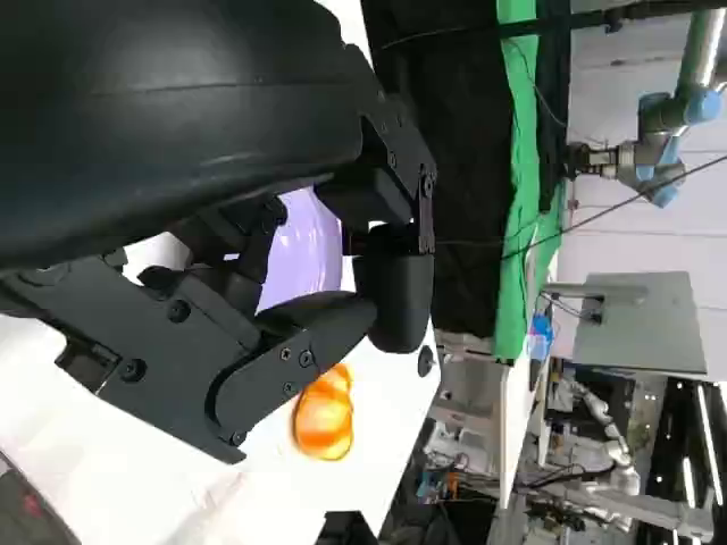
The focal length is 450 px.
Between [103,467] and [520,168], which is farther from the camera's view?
[520,168]

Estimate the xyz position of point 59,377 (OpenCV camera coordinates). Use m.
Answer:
(-0.177, 0.059, 0.253)

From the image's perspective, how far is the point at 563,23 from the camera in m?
0.76

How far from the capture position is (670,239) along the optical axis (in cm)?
174.4

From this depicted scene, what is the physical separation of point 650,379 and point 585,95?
1790 millimetres

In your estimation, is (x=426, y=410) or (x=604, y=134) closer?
(x=426, y=410)

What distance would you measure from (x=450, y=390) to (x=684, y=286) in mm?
1151

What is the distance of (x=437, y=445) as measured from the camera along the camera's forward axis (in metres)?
1.85

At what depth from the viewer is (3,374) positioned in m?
0.23

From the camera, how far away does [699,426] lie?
244.3 centimetres

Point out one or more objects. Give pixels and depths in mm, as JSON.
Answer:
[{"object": "white desk", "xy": [103, 478], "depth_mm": 278}]

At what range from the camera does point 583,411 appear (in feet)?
5.78

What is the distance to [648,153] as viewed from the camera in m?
1.15

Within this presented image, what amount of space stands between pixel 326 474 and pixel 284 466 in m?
0.09

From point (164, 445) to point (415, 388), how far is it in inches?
19.01

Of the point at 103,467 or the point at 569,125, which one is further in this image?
the point at 569,125

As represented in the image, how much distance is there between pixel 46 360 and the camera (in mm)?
246

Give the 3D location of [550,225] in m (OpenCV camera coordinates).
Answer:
(0.553, -0.150, 1.366)
